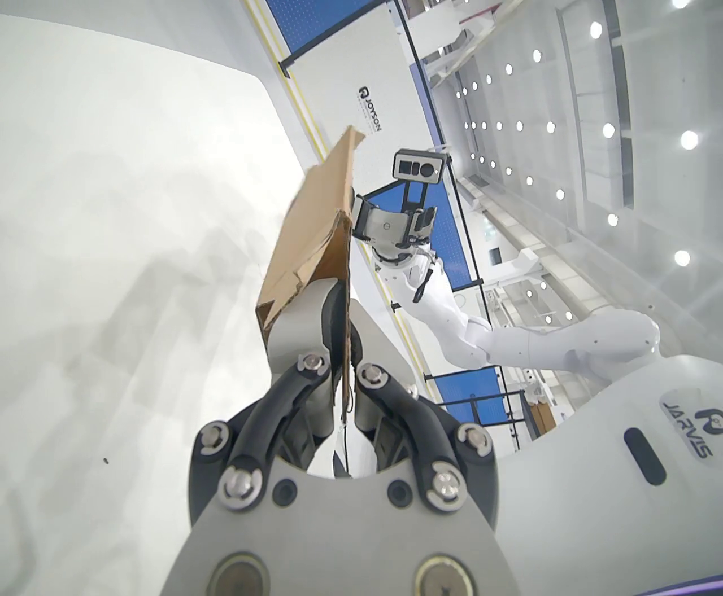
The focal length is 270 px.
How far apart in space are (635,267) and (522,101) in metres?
3.405

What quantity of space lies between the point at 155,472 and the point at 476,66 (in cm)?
744.8

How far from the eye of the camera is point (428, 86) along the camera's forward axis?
8.068 ft

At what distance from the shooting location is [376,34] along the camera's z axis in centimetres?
225.0

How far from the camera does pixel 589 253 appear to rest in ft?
14.587

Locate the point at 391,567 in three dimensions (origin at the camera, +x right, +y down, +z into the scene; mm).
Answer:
(8, 48, 46)

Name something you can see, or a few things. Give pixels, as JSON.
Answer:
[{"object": "cardboard", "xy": [316, 236]}]

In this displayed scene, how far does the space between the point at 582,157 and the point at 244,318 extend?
5797mm

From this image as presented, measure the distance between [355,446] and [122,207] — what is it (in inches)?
73.65

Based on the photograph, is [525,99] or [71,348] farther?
[525,99]

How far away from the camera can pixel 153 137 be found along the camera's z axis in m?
0.268

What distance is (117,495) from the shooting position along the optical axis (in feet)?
0.538

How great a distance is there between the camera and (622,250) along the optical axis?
3.903 meters

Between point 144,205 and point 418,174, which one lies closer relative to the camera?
point 144,205

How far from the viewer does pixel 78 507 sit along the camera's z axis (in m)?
0.143

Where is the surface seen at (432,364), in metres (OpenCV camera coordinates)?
(1.315, 0.919, 4.047)

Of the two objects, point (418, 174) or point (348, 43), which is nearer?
point (418, 174)

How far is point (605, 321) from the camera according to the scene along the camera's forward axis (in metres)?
0.446
